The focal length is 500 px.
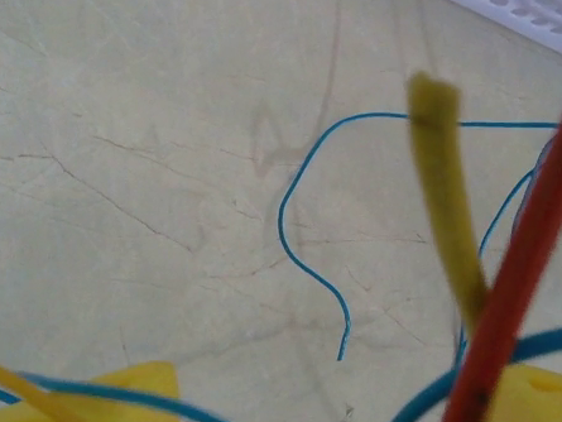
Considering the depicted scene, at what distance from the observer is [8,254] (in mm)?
175

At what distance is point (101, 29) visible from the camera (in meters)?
0.188

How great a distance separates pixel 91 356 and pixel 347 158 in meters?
0.132

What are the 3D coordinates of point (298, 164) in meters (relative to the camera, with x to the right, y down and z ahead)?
(0.008, -0.020, 0.217)

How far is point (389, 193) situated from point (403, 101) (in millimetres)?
47

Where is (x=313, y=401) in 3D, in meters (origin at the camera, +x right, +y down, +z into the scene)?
(0.015, 0.083, 0.217)

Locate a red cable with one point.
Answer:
(534,233)

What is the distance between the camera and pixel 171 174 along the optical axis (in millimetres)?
196

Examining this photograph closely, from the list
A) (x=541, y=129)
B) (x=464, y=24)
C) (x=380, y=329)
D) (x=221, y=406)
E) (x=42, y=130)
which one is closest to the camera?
(x=42, y=130)

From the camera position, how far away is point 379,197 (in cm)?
23.2

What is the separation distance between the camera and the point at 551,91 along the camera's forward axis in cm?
28.1

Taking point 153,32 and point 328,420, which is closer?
point 153,32

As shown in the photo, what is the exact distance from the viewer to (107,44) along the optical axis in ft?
0.618

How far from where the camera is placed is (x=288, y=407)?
0.212 m

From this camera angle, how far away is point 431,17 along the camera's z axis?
247 mm

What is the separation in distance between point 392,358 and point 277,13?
0.545 ft

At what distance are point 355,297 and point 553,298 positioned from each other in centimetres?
13.5

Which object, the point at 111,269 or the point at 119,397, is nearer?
the point at 119,397
